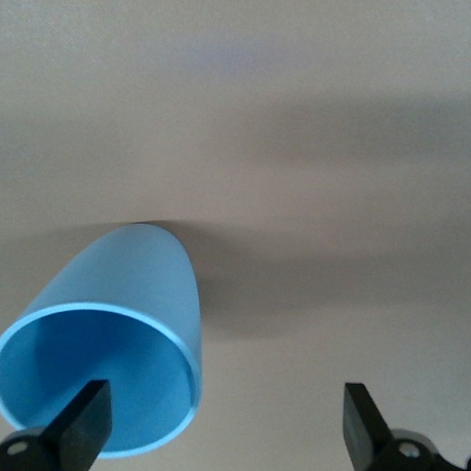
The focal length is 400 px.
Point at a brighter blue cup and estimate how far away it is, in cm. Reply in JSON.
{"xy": [62, 336], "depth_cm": 19.7}
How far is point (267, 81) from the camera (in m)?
0.20
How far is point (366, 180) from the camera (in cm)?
22.8
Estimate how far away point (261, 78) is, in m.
0.20
